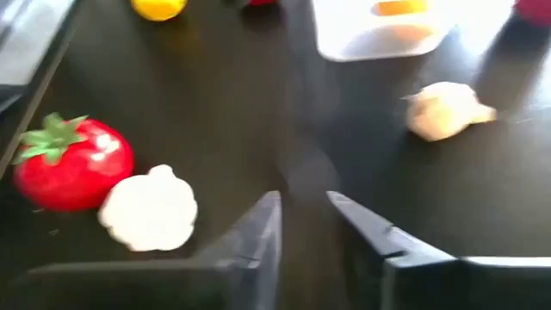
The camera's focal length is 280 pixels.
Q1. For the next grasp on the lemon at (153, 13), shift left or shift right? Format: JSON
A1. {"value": "left"}

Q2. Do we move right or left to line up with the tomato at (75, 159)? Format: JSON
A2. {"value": "left"}

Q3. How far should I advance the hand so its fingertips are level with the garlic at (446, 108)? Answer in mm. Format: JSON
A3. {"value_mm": 114}

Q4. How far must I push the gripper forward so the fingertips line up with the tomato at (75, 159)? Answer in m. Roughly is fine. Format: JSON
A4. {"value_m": 0.08}

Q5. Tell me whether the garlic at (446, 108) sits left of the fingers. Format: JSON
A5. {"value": false}

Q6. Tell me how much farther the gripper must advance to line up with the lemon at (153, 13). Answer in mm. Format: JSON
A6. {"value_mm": 280}

